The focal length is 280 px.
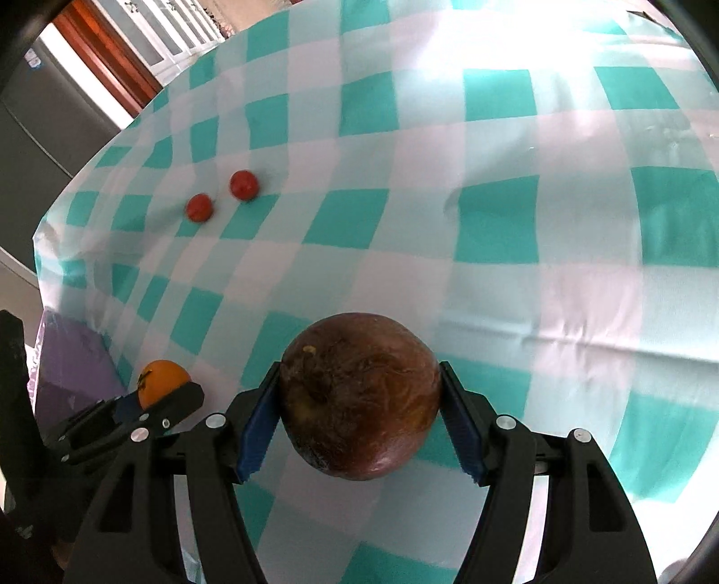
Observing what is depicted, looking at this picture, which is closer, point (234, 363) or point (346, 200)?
point (234, 363)

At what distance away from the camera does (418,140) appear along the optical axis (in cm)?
18.8

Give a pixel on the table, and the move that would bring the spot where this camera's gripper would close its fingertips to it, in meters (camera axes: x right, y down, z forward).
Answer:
(517,291), offset (0.083, -0.040, 0.003)

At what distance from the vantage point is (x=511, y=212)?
0.454 feet

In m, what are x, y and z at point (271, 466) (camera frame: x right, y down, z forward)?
(-0.053, 0.101, 0.138)

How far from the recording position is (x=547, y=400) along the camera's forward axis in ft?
0.348

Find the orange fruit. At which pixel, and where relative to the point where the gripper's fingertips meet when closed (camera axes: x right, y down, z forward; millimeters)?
(162, 379), offset (-125, 14, 8)

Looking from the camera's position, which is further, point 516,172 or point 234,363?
point 234,363

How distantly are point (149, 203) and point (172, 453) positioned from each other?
1.192 feet

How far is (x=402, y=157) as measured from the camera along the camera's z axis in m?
0.195

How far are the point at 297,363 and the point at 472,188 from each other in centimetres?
15.2

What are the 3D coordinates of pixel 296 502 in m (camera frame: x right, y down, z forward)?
(-0.036, 0.117, 0.124)

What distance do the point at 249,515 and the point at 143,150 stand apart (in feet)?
1.664

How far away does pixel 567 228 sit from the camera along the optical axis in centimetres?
10.6

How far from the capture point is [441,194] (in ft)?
0.577

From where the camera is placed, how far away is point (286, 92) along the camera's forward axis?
213 millimetres

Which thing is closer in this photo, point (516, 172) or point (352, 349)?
point (352, 349)

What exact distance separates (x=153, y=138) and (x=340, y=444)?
49.5cm

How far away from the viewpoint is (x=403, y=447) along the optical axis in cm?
7.9
